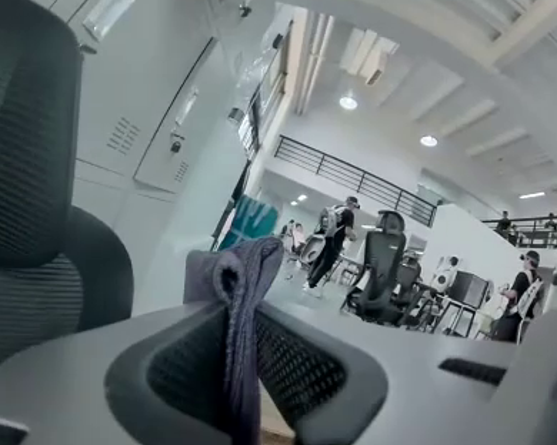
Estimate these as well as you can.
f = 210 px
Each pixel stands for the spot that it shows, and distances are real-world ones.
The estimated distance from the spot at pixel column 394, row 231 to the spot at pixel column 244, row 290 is 187 cm.
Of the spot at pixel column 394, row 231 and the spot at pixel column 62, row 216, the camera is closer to the spot at pixel column 62, row 216.
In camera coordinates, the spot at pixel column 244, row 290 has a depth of 10 cm.
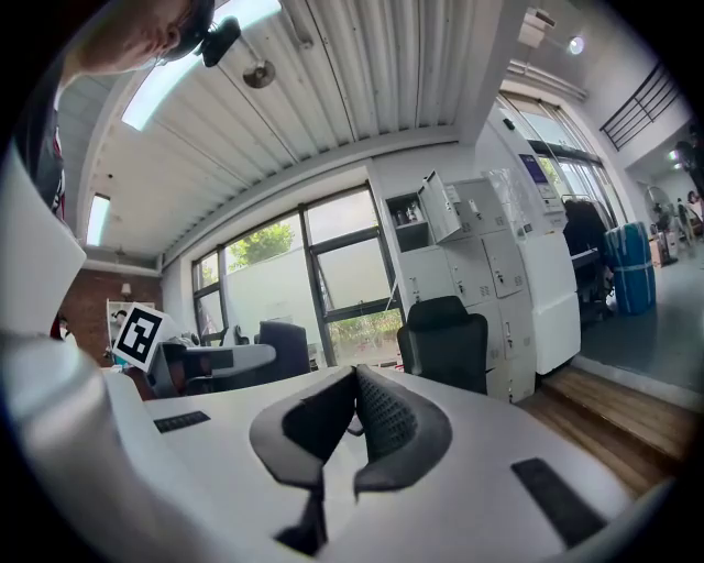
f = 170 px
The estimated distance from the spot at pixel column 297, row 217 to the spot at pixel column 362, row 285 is 133 cm.
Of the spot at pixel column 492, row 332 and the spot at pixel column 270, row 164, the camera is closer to the spot at pixel column 492, row 332.
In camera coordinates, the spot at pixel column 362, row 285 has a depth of 200 cm.
